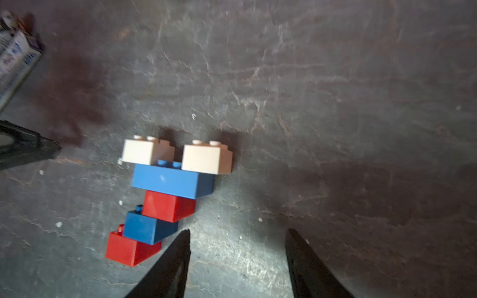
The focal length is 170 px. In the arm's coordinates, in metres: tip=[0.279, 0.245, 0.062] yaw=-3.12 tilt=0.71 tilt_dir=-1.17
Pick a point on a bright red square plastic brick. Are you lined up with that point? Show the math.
Bright red square plastic brick: pixel (166, 207)
Going straight down, the gripper lands at: (254, 221)
Gap right in the picture ≈ -0.065 m
Gap up in the picture ≈ 0.011 m
Picture right, in the arm's axes = (cos(yaw), sin(yaw)) = (cos(-3.12), sin(-3.12)) = (-1.000, -0.022)
Picture up, in the arm's axes = (-sin(yaw), cos(yaw)) = (0.022, -1.000)
Move = gap right × picture right + gap up × picture up = -0.065 × (-1.000, -0.022) + 0.011 × (0.022, -1.000) = (0.065, -0.010) m
Target = tip + move = (0.279, 0.245) + (0.065, -0.010) = (0.344, 0.235) m
Distance to move = √(0.065² + (-0.010)²) = 0.066 m
Lined up (within 0.02 m)? 0.066 ≥ 0.02, so no
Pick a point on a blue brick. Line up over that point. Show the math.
Blue brick: pixel (166, 179)
Going straight down, the gripper lands at: (254, 221)
Gap right in the picture ≈ -0.066 m
Gap up in the picture ≈ 0.032 m
Picture right, in the arm's axes = (cos(yaw), sin(yaw)) = (cos(-3.12), sin(-3.12)) = (-1.000, -0.022)
Picture up, in the arm's axes = (-sin(yaw), cos(yaw)) = (0.022, -1.000)
Move = gap right × picture right + gap up × picture up = -0.066 × (-1.000, -0.022) + 0.032 × (0.022, -1.000) = (0.067, -0.031) m
Target = tip + move = (0.279, 0.245) + (0.067, -0.031) = (0.346, 0.214) m
Distance to move = √(0.067² + (-0.031)²) = 0.074 m
Lined up before moving (within 0.02 m)? 0.074 ≥ 0.02, so no
